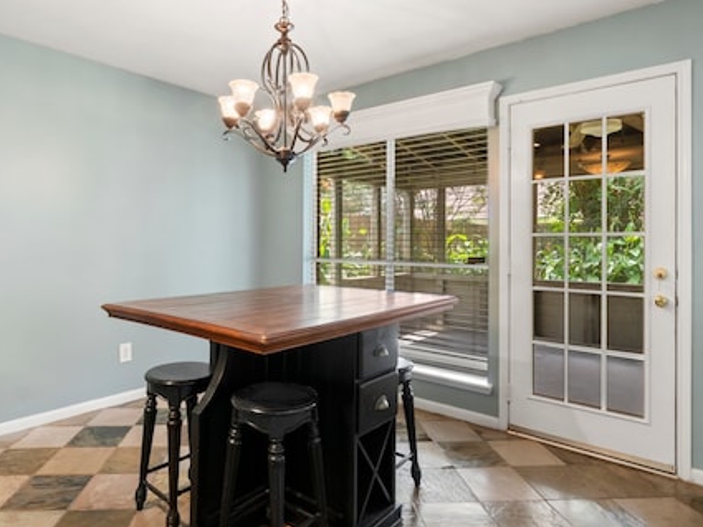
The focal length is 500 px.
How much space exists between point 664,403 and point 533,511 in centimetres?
97

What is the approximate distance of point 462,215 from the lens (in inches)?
136

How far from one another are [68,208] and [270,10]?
5.99 feet

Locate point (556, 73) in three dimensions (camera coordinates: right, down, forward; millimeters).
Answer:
(1190, -1120, 3008)

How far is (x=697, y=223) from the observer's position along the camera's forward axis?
103 inches

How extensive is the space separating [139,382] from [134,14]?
249 centimetres

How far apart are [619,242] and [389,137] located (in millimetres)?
1661

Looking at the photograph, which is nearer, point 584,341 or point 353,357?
point 353,357

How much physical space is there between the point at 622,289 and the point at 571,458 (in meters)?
0.97

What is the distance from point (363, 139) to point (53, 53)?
2199mm

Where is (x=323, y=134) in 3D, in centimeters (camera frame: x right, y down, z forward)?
(-13, -59, 225)

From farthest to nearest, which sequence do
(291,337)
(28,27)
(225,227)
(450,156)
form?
(225,227), (450,156), (28,27), (291,337)

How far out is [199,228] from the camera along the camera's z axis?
13.0 feet

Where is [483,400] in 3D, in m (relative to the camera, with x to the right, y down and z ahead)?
(0.84, 0.88, 3.34)

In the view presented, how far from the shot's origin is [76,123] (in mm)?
3146

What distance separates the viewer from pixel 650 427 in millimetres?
2782

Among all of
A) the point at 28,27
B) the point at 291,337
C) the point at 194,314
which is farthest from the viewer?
the point at 28,27

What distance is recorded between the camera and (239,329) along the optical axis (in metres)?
1.47

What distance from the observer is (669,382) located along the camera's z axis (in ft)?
8.95

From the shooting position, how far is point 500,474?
266 cm

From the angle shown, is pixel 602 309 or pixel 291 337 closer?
pixel 291 337

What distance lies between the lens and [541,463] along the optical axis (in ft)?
9.24
